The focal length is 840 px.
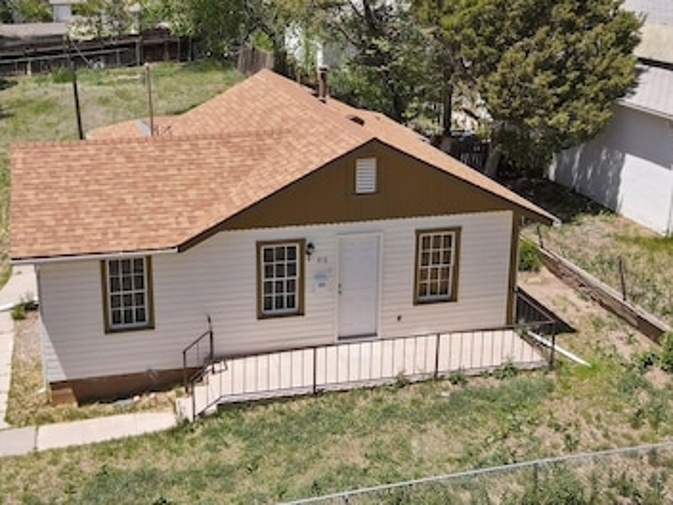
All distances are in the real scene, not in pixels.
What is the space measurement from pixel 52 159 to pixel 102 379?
4098 millimetres

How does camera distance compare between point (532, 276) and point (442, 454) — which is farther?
point (532, 276)

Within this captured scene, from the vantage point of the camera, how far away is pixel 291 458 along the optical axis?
1264 cm

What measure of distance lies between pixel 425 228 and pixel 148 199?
16.4 feet

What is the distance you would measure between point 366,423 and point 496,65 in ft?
41.3

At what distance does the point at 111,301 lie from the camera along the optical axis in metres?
14.1

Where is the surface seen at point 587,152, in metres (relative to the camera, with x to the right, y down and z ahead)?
(7.33, -2.99, 25.35)

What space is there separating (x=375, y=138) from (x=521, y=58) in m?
9.30

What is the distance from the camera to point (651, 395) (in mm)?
14958

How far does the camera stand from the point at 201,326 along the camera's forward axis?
48.4 feet

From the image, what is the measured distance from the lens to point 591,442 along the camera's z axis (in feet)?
44.1

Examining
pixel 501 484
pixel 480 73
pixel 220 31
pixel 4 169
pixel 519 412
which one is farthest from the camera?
pixel 220 31

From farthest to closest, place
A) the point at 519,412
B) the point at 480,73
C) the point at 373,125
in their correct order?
the point at 480,73, the point at 373,125, the point at 519,412

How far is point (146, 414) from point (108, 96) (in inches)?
1098

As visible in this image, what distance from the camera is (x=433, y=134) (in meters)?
30.1

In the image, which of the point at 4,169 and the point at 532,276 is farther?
the point at 4,169

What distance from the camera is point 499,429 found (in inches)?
539

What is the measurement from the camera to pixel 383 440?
43.2 ft

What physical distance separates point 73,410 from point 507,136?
48.1 ft

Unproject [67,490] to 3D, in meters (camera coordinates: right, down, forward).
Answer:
(-3.75, 3.31, 11.76)

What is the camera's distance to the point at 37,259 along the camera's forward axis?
13.0 meters

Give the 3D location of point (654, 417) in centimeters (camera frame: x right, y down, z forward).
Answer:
(498, 256, 1418)

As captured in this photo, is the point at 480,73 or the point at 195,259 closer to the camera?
the point at 195,259
